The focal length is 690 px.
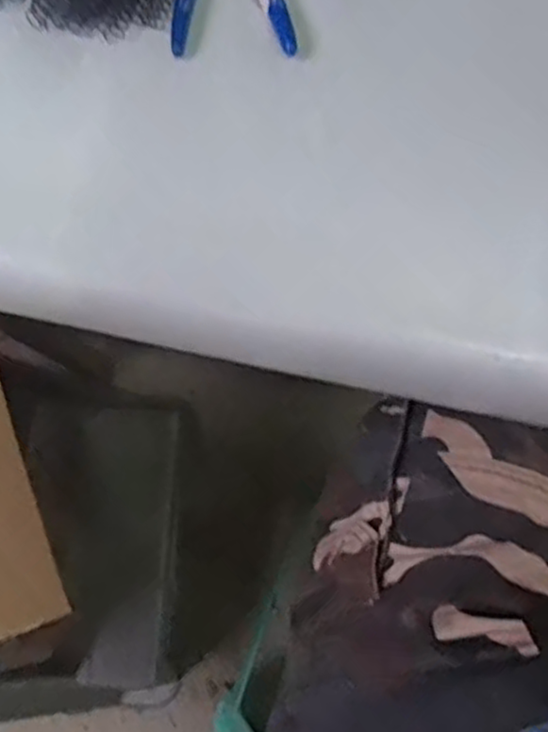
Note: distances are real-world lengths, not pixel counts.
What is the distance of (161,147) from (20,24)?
11.4 cm

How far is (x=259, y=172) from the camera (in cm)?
37.8

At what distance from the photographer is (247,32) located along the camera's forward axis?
384 mm

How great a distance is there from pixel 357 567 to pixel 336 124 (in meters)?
0.271

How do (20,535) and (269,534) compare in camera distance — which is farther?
(269,534)

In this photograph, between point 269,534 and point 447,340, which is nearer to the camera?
point 447,340

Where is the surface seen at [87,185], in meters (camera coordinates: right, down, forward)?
(-0.103, -0.099, 0.370)

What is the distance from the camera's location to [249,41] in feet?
1.259

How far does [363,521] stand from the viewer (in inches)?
18.45

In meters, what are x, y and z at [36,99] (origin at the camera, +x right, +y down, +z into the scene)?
(-0.135, -0.151, 0.376)

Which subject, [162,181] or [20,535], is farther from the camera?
[20,535]

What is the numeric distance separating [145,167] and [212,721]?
905 mm

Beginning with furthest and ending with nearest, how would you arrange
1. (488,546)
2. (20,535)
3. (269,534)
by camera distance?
(269,534)
(20,535)
(488,546)

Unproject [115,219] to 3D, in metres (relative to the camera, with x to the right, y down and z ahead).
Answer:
(-0.087, -0.080, 0.370)

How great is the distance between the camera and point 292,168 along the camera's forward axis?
38.0 cm

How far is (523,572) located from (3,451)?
0.369 metres

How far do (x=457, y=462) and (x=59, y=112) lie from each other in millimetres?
326

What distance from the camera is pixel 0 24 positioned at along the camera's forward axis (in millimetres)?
381

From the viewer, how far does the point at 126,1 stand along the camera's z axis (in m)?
0.386

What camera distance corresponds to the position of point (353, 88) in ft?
1.287

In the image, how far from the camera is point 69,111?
0.376 m

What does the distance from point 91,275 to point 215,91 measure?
0.125 metres

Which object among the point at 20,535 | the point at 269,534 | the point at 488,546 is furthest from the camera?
the point at 269,534
